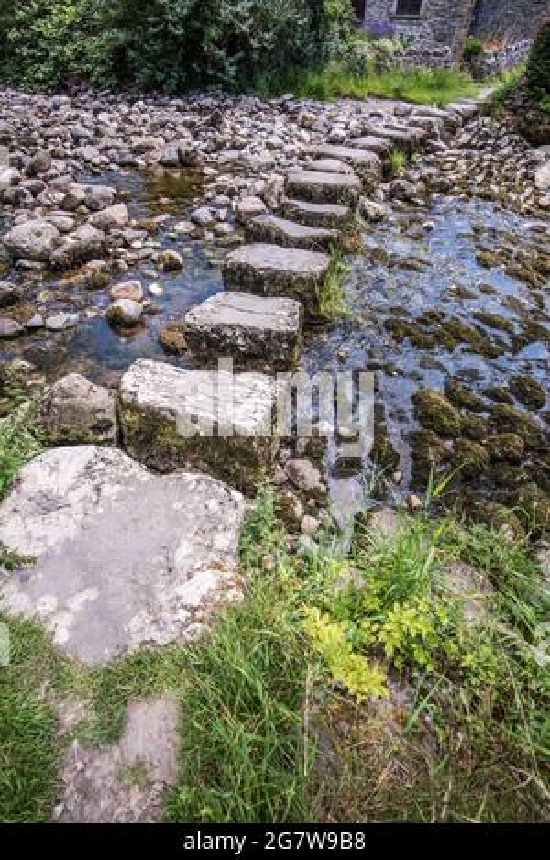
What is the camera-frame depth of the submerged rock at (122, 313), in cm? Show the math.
Edges: (105, 313), (143, 313)
Physical span across the view ≈ 23.8 cm
Apparent span = 143 - 105 = 38 px
Focal length ≈ 540 px
Distance = focal length · physical span / apparent span = 540 · 23.8 / 38 = 338.2 cm
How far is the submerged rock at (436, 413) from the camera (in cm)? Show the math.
Edges: (416, 391), (456, 437)
Physical span across the view ≈ 32.2 cm
Apparent span = √((456 - 416)² + (437 - 391)²) = 61 px
Distance = focal length · physical span / apparent span = 540 · 32.2 / 61 = 285.0 cm
